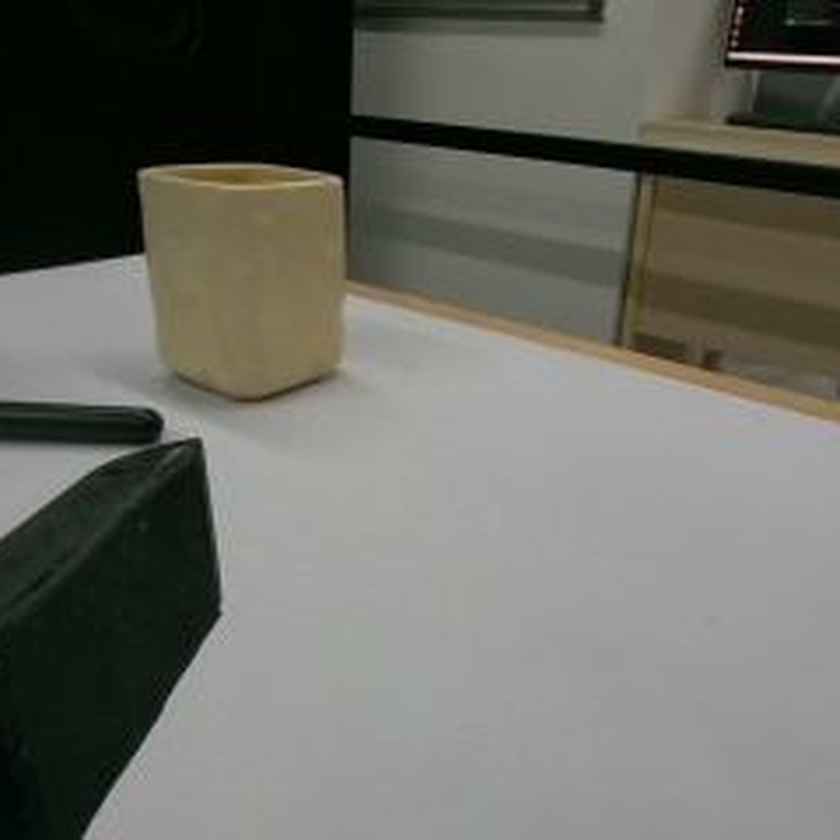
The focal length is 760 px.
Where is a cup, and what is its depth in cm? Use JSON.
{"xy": [246, 218], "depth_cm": 35.8}
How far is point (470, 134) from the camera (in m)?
1.332
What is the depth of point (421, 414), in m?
0.401
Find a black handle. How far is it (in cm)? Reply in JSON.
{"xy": [1, 421], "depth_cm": 33.4}
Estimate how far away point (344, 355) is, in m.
0.481
